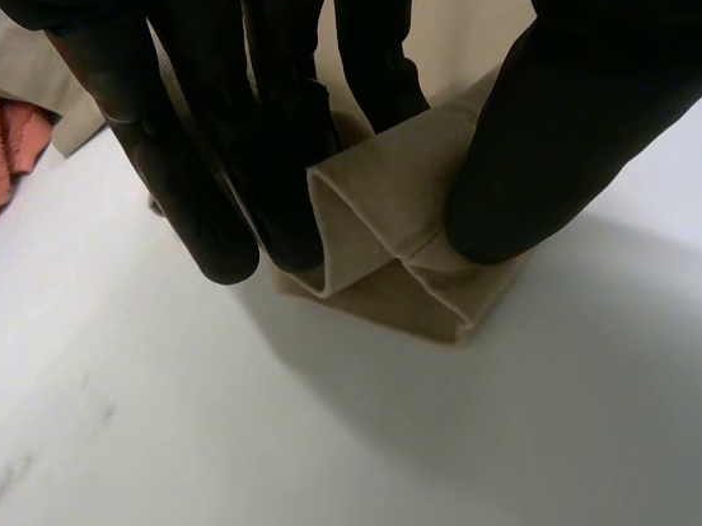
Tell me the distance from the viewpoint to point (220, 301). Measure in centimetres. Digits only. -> 17.3
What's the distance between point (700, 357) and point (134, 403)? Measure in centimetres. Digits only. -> 16.4
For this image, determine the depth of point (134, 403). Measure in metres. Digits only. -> 0.167
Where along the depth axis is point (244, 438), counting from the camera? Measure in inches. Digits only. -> 5.5
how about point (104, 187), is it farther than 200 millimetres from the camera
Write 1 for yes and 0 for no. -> 1
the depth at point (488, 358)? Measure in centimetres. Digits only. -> 12.5
